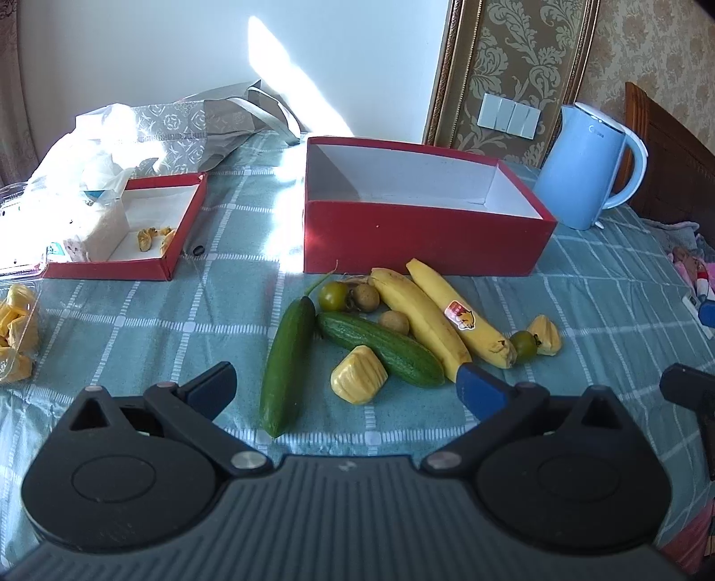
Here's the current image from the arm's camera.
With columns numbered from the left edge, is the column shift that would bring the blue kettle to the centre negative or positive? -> Negative.
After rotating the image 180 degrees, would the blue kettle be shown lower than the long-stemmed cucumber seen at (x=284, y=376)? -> Yes.
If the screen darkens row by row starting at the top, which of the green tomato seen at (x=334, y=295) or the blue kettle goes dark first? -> The blue kettle.
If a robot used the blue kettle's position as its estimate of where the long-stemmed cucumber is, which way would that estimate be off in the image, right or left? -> Right.
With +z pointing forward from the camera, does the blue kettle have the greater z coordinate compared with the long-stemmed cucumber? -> Yes.
